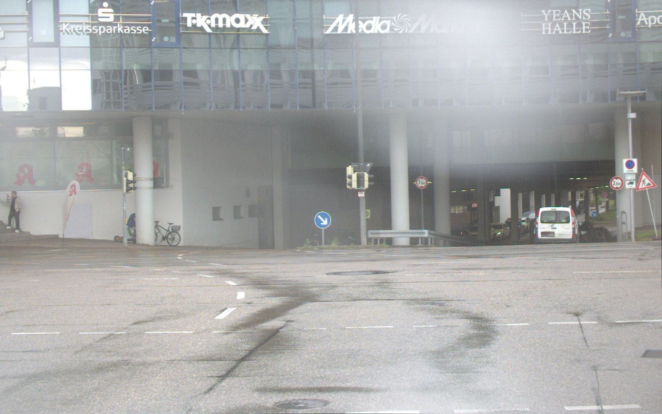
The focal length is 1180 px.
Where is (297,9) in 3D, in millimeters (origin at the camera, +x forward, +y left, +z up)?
(49084, 1322, 7987)

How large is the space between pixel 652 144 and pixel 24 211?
29592mm

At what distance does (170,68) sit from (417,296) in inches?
1287

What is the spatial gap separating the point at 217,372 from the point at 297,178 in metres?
54.1

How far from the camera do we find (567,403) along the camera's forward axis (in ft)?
25.6

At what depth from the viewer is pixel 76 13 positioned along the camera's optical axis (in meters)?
46.3

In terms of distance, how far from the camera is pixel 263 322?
13404mm

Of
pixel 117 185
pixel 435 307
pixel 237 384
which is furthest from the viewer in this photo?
pixel 117 185

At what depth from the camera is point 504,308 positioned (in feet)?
47.8

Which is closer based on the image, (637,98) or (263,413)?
(263,413)

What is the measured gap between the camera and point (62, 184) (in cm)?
5152

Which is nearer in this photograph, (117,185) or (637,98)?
(637,98)

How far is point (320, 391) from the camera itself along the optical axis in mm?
8409

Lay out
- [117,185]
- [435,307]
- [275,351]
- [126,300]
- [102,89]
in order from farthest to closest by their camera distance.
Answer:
1. [117,185]
2. [102,89]
3. [126,300]
4. [435,307]
5. [275,351]

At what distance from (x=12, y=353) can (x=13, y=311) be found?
13.6ft

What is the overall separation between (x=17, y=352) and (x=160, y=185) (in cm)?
4007

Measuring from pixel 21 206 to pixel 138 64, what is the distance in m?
8.80

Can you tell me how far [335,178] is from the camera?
71.9m

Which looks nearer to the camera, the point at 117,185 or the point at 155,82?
the point at 155,82

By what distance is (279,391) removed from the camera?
8433 mm

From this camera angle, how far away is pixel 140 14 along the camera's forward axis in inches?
1851

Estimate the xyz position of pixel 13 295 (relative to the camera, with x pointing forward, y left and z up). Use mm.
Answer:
(18040, 4820, -1402)

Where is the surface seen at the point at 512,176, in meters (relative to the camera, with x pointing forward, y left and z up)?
(70.46, -10.93, 1.57)
